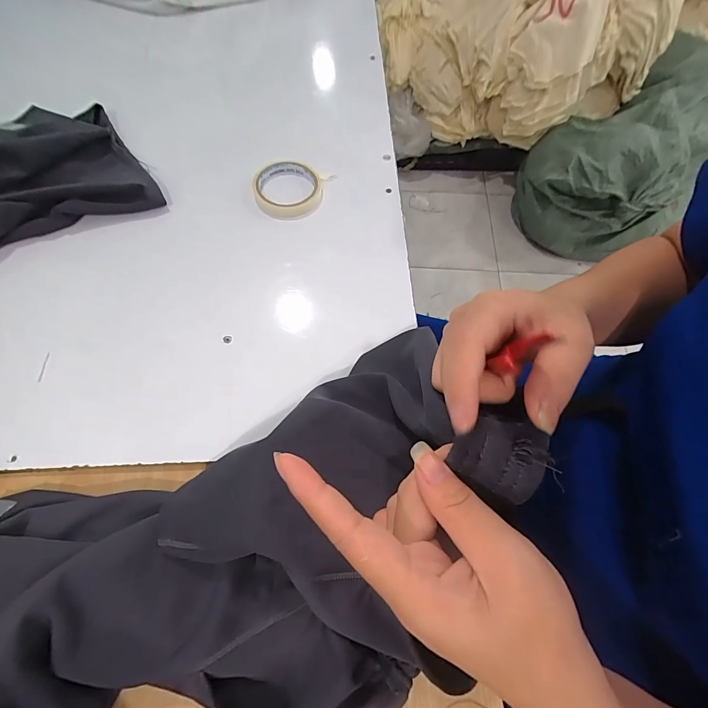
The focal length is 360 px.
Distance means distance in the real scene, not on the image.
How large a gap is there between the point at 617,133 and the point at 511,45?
454mm

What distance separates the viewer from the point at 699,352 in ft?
0.689

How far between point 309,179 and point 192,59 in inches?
22.82

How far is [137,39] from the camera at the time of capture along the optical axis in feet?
2.448

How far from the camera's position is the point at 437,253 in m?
1.388

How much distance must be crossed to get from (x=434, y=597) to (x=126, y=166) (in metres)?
0.621

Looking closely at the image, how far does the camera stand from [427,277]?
1.368m

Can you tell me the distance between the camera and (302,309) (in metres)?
0.512

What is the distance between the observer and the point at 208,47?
767mm

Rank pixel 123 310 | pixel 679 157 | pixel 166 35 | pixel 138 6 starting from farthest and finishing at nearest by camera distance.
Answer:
pixel 679 157 → pixel 166 35 → pixel 138 6 → pixel 123 310

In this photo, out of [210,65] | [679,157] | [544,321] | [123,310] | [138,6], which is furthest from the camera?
[679,157]

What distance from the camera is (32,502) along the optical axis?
1.068 ft

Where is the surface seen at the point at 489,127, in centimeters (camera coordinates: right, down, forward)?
(55.1, -92.2, 147.3)

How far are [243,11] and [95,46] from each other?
1.133ft

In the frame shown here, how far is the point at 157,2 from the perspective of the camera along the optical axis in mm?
651

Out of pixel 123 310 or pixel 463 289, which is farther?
pixel 463 289

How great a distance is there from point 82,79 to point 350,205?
0.882m

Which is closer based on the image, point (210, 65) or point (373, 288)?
point (373, 288)

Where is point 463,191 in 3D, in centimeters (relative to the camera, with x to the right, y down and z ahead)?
(47.2, -70.1, 155.8)

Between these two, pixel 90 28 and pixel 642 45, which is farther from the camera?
pixel 642 45

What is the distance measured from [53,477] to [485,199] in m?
1.658

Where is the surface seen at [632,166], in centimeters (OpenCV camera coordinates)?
(85.6, -57.7, 111.5)

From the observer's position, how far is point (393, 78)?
141.7 centimetres
